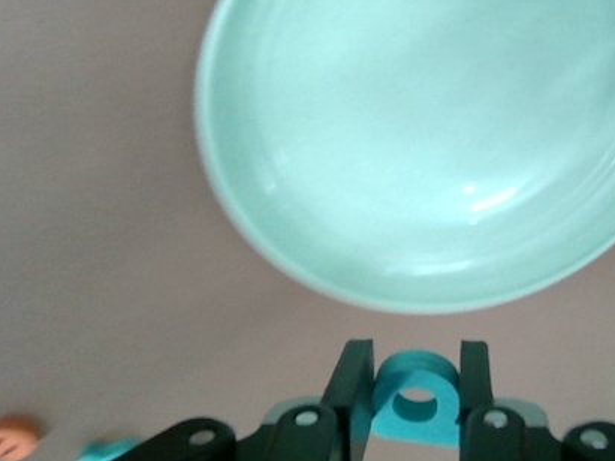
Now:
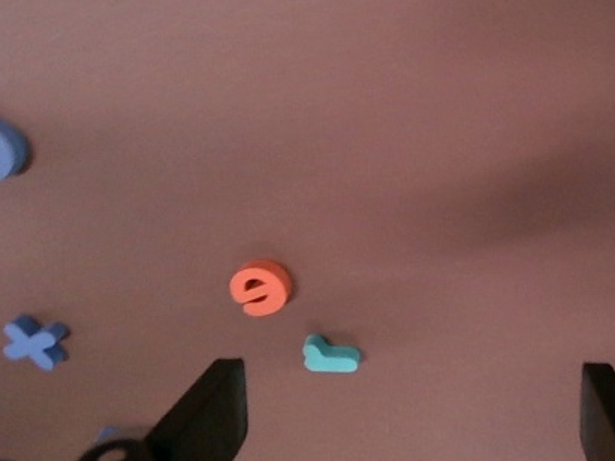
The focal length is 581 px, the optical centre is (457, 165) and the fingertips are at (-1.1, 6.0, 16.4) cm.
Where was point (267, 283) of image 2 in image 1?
[9, 436]
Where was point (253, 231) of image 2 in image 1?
out of view
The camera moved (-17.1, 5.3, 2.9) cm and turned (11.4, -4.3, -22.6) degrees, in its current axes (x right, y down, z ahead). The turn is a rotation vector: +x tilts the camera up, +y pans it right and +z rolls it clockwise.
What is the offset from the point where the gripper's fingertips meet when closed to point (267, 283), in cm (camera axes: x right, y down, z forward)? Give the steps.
Match in image 1: (9, 436)
Lens distortion: small
With the camera's turn undone = (9, 436) rotated by (-11.4, 4.3, 22.6) degrees = (-51, 367)
Disparity in x = -51 - 267 = -318 px
Pixels from centre = -51 - 457 = -508 px
Depth = (focal length * move right - pixels from centre * move ahead) / disparity = (581 * (-17.1) - (-508) * 2.9) / (-318) = (-9935.1 - (-1473.2)) / (-318) = -8461.9 / (-318) = 26.6 cm
Right of the camera = (x - centre x) * depth / focal length = (267 - 457) * 26.6 / 581 = -8.7 cm
Down from the camera = (y - centre y) * depth / focal length = (283 - 165) * 26.6 / 581 = 5.4 cm
Offset = (right, down, depth) - fingertips = (-8.7, 5.4, 26.6) - (-1.1, 6.0, 16.4) = (-7.6, -0.6, 10.2) cm
Between the fingers? no
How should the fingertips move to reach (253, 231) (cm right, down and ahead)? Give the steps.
Match in image 1: out of view, so can't triangulate
Estimated depth ~ 25.7 cm
Right of the camera = (x - centre x) * depth / focal length = (253 - 457) * 25.7 / 581 = -9.0 cm
Down from the camera = (y - centre y) * depth / focal length = (231 - 165) * 25.7 / 581 = 2.9 cm
Offset = (right, down, depth) - fingertips = (-9.0, 2.9, 25.7) - (-1.1, 6.0, 16.4) = (-7.9, -3.1, 9.3) cm
Between the fingers? no
